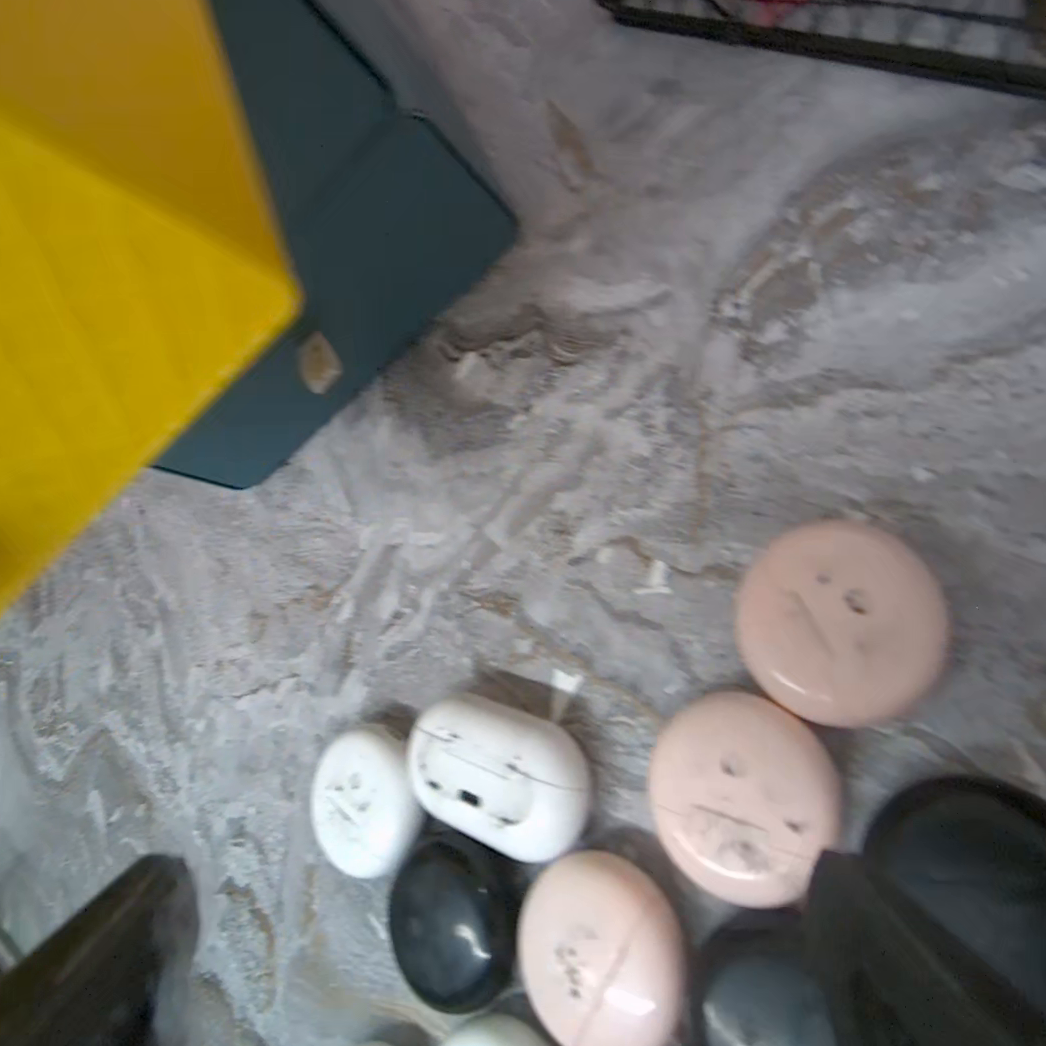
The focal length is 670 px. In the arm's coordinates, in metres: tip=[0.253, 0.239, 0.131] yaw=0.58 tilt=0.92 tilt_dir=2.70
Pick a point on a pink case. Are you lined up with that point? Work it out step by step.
Pink case: pixel (741, 779)
Spot straight below the gripper: (730, 813)
Offset right in the image ≈ 0.004 m
Offset up in the image ≈ 0.007 m
Image right, in the arm's axes = (cos(yaw), sin(yaw)) = (cos(0.58), sin(0.58)) = (0.836, 0.548)
Image up, in the arm's axes = (-sin(yaw), cos(yaw)) = (-0.548, 0.836)
Move = offset right × image right + offset up × image up = 0.004 × (0.836, 0.548) + 0.007 × (-0.548, 0.836) = (0.000, 0.008) m
Target = tip + move = (0.253, 0.239) + (0.000, 0.008) = (0.253, 0.247) m
Length of the move = √(0.000² + 0.008²) = 0.008 m
Lined up (within 0.02 m)? 0.008 < 0.02, so yes
